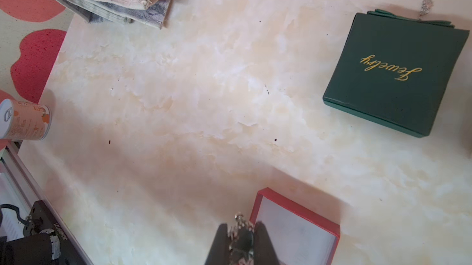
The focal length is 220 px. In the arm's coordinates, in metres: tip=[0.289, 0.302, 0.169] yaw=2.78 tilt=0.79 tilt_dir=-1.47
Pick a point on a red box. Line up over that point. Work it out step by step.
Red box: at (305, 236)
Where the gripper would land: (239, 237)
Gap right in the picture ≈ 0.005 m
Gap up in the picture ≈ -0.036 m
Picture right, in the arm's axes = (cos(yaw), sin(yaw)) = (cos(2.78), sin(2.78)) = (-0.935, 0.354)
Picture up, in the arm's axes = (-sin(yaw), cos(yaw)) = (-0.354, -0.935)
Move = gap right * picture right + gap up * picture up = 0.005 * (-0.935, 0.354) + (-0.036) * (-0.354, -0.935) = (0.008, 0.035) m
Goal = tip + move = (0.289, 0.302) + (0.008, 0.035) = (0.297, 0.337) m
Distance to move = sqrt(0.008^2 + 0.035^2) = 0.036 m
Already lined up (within 0.02 m)? 0.036 >= 0.02, so no
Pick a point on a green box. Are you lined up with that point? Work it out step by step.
Green box: at (390, 77)
Where the gripper would land: (239, 237)
Gap right in the picture ≈ 0.088 m
Gap up in the picture ≈ 0.100 m
Picture right, in the arm's axes = (cos(yaw), sin(yaw)) = (cos(2.78), sin(2.78)) = (-0.935, 0.354)
Picture up, in the arm's axes = (-sin(yaw), cos(yaw)) = (-0.354, -0.935)
Move = gap right * picture right + gap up * picture up = 0.088 * (-0.935, 0.354) + 0.100 * (-0.354, -0.935) = (-0.118, -0.062) m
Goal = tip + move = (0.289, 0.302) + (-0.118, -0.062) = (0.171, 0.240) m
Distance to move = sqrt((-0.118)^2 + (-0.062)^2) = 0.133 m
Lined up (within 0.02 m)? 0.133 >= 0.02, so no
